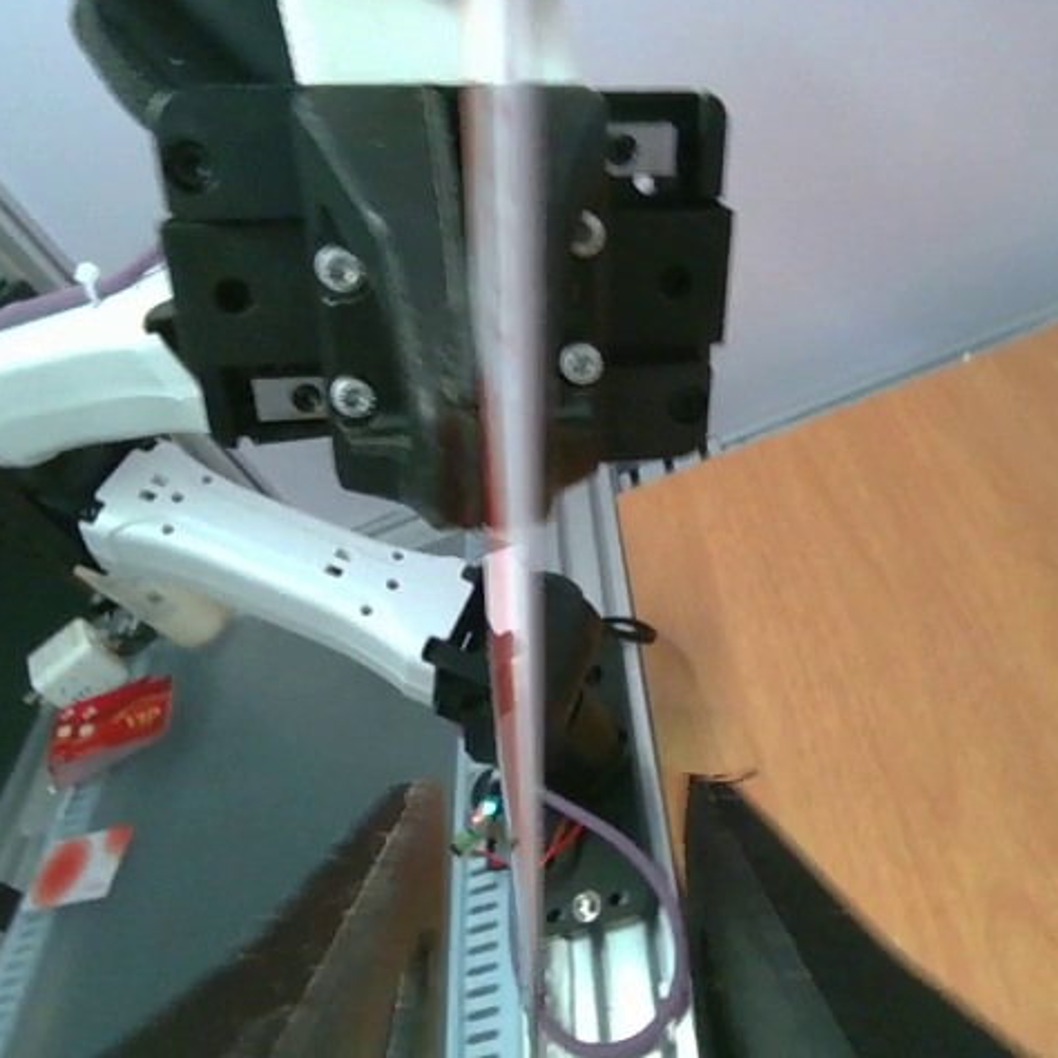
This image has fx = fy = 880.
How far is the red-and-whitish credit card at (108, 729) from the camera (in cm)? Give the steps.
Real size ~ 11.0 cm
Opposite edges: (48, 754), (170, 705)
Size in pixels = sqrt((170 - 48)**2 + (754 - 705)**2) = 131 px
Distance = focal length * real size / size in pixels = 880 * 11.0 / 131 = 73.9 cm
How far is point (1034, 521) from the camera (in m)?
0.505
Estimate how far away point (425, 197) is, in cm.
11.1
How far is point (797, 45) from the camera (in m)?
0.551
